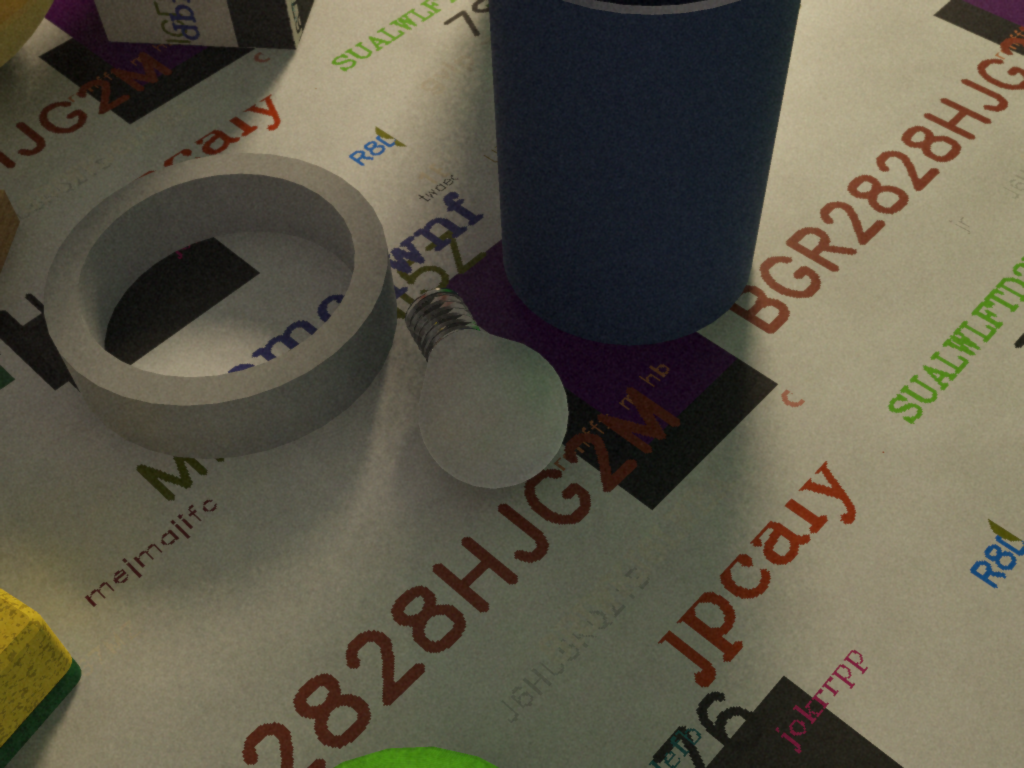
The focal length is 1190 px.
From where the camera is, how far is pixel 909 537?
295 mm

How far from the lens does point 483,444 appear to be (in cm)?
28.2

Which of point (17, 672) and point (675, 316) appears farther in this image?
point (675, 316)

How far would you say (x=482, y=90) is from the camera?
16.00 inches

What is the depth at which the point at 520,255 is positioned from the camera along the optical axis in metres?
0.332

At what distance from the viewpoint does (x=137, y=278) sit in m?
0.358

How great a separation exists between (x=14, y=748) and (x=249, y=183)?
6.65 inches

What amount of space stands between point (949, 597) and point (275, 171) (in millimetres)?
218

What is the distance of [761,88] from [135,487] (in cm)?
18.8

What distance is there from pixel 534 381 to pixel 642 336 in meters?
0.058

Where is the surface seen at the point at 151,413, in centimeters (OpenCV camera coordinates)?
(-9.2, 0.8, 30.3)

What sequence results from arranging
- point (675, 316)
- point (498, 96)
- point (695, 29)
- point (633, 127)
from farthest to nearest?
point (675, 316) > point (498, 96) > point (633, 127) > point (695, 29)

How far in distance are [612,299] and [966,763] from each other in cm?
14.2

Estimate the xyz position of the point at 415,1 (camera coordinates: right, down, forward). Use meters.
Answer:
(-0.036, -0.142, 0.439)

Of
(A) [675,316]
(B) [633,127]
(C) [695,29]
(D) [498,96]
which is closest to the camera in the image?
(C) [695,29]

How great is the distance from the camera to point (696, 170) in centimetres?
28.6

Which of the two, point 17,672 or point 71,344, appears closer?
point 17,672

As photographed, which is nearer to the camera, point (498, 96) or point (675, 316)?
point (498, 96)

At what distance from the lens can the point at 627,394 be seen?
325 millimetres

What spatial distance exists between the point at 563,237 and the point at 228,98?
160mm

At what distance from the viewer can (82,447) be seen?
1.051ft

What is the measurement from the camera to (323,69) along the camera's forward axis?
16.39 inches

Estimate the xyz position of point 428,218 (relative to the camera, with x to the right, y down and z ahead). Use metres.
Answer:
(-0.026, -0.052, 0.369)
